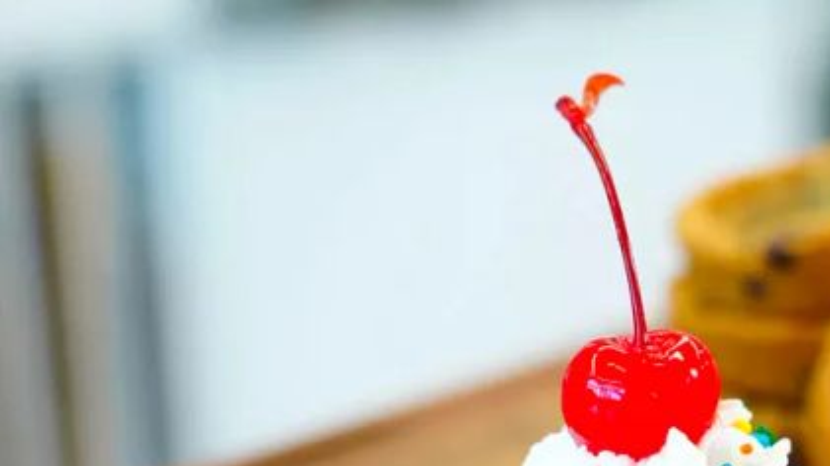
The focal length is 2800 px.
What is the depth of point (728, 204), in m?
0.670
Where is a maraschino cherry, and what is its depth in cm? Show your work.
Position in the image: (639, 362)
Edge pixels: (588, 81), (651, 453)
Size in the image = √((651 − 588)² + (453 − 81)²) = 377 px
Actual size ≈ 6.4 cm
Distance from the camera = focal length × actual size ÷ size in the image = 2800 × 6.4 ÷ 377 = 47.5 cm
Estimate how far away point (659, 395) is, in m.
0.473
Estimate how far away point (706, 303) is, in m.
0.627
